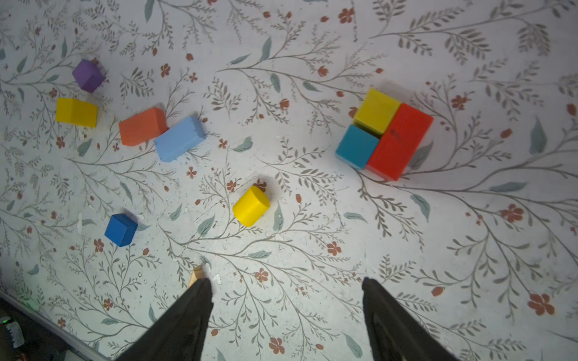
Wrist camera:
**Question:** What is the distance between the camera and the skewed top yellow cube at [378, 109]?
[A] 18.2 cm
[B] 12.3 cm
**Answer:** A

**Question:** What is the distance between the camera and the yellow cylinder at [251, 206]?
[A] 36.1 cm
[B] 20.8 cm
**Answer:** B

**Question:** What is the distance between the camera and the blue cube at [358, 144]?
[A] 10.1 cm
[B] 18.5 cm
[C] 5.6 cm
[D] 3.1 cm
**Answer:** B

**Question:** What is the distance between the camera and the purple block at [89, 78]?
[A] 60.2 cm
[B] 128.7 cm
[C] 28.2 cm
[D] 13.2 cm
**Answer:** C

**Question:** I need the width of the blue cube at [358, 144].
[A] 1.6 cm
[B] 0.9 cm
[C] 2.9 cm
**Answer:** C

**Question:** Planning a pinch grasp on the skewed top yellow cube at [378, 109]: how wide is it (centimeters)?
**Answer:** 3.0 cm.

